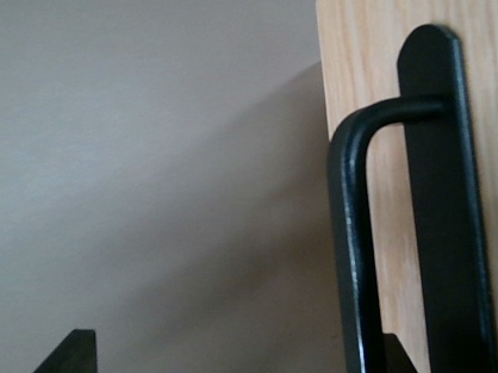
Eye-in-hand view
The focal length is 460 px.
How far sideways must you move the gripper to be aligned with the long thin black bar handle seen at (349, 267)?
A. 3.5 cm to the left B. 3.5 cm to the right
B

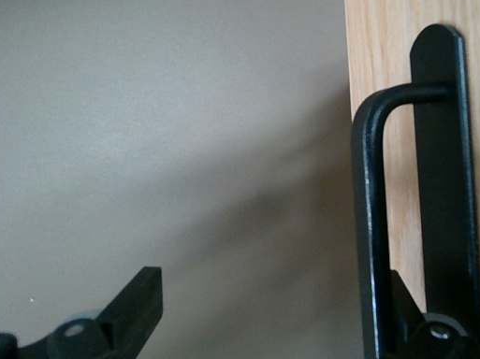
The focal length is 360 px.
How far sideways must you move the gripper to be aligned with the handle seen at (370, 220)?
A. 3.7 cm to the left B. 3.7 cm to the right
B

